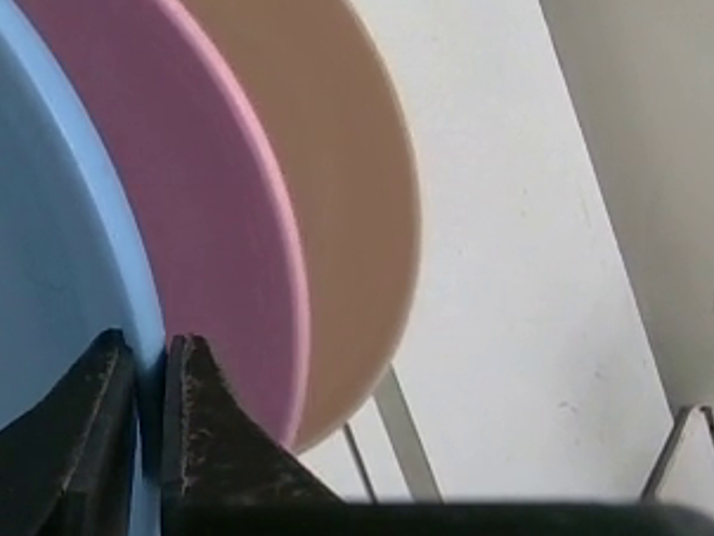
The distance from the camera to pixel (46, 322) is 16.3 cm.
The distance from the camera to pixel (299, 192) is 26.3 cm.
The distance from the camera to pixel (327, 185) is 25.8 cm.
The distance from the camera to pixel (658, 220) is 106.6 cm.
